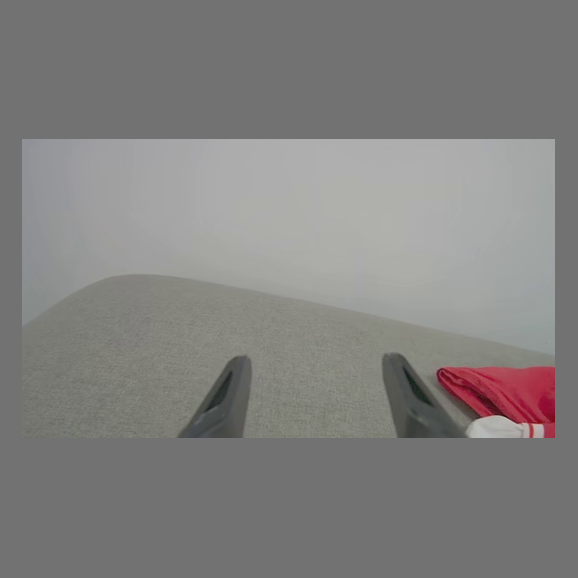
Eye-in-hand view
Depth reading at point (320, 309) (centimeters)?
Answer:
45.0
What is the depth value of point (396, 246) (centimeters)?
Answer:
60.4
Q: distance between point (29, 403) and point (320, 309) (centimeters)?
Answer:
31.6
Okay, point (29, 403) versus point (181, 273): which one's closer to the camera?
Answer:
point (29, 403)
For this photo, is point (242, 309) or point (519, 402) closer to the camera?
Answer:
point (519, 402)
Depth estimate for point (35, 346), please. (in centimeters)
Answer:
32.3
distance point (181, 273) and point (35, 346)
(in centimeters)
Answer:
34.7
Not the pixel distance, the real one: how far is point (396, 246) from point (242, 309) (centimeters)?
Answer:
33.0
